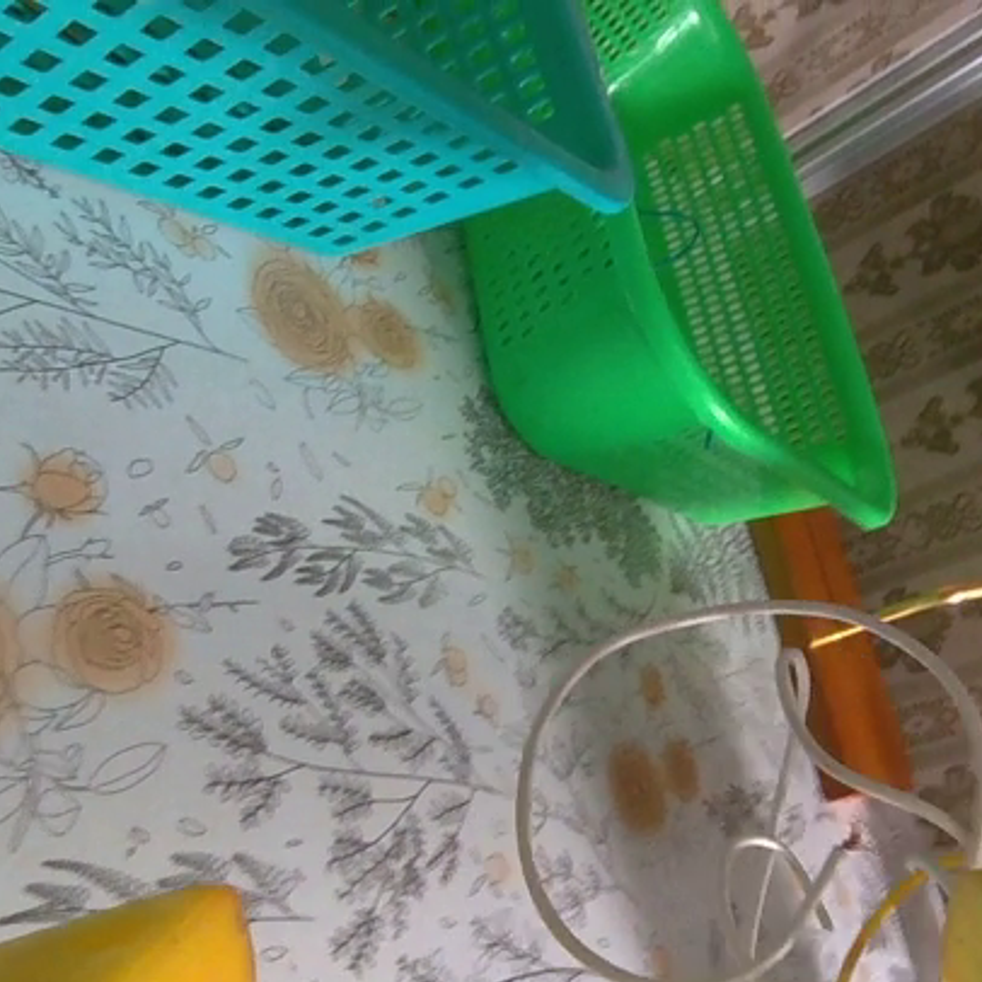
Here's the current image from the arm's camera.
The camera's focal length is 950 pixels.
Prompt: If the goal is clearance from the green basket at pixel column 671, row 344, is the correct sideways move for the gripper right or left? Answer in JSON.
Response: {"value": "left"}

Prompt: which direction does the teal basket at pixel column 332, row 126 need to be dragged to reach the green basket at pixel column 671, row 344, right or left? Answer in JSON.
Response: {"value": "right"}

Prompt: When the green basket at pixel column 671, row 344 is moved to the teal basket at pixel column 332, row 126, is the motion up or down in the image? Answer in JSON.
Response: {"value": "up"}

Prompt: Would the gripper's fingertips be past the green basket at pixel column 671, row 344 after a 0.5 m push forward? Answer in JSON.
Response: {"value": true}

